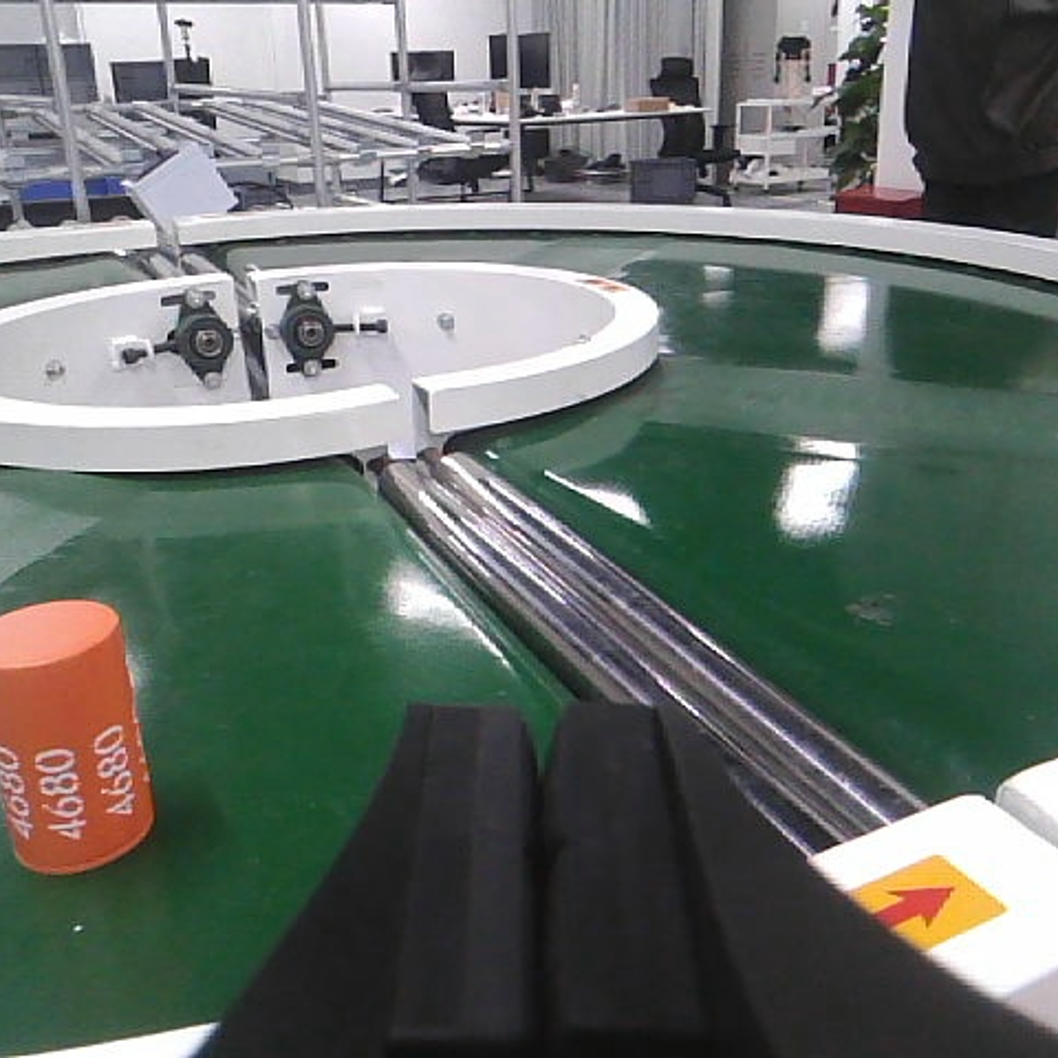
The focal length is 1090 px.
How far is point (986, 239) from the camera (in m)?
1.26
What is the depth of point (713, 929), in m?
0.08
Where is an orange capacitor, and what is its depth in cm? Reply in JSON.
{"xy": [62, 735], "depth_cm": 33.5}
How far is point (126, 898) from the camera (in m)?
0.34
